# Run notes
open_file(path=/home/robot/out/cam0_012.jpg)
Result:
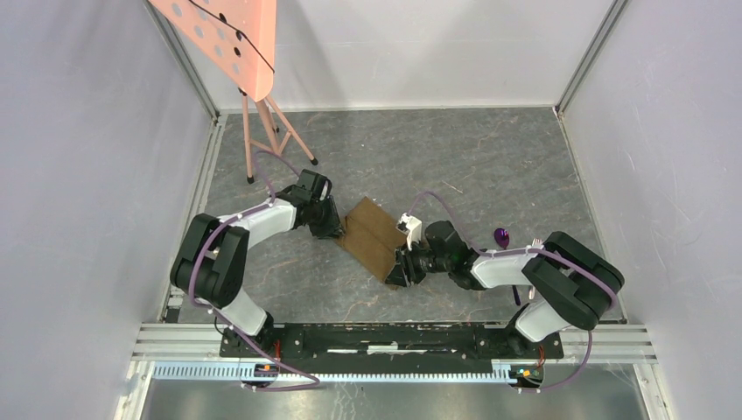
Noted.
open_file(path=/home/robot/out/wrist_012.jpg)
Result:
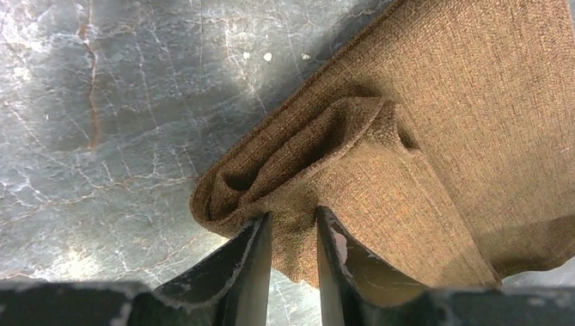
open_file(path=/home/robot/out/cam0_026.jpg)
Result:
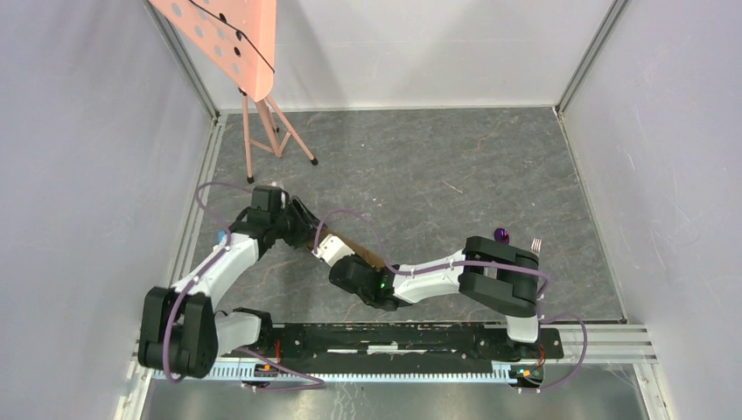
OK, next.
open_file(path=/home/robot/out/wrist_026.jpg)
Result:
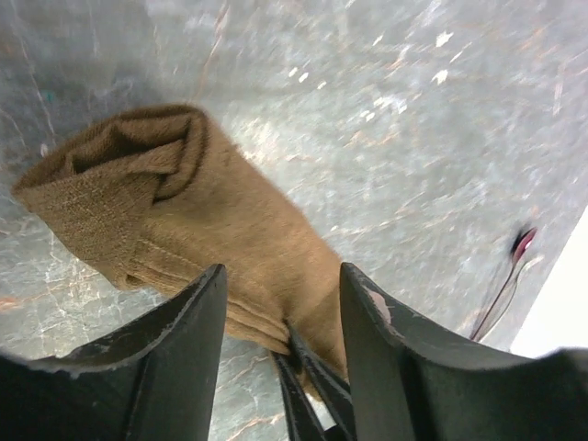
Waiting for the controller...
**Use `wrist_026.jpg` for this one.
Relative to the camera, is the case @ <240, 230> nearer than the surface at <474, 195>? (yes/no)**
Yes.

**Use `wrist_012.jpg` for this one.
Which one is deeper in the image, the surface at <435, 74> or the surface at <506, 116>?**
The surface at <506, 116>.

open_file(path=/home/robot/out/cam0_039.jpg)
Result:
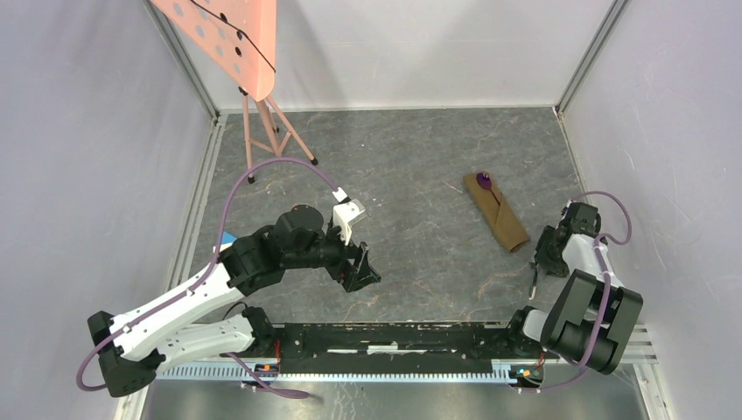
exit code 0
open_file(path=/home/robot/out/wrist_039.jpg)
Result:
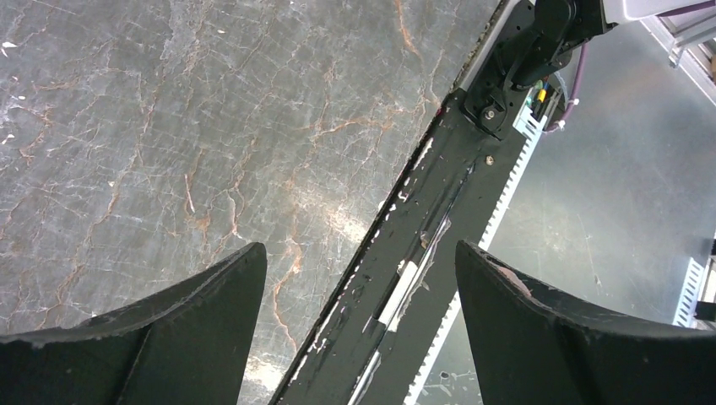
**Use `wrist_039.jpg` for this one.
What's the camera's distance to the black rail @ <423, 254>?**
39.3 cm.

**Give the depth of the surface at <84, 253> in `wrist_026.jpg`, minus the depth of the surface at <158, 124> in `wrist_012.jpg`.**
2.6 cm.

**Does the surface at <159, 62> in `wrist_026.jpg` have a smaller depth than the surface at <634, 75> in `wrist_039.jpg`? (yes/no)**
Yes.

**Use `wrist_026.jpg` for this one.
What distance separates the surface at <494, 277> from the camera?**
52.5 cm.

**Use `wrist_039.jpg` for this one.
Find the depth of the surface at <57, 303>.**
27.6 cm.

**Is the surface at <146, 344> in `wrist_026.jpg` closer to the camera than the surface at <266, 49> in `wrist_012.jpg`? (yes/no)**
Yes.

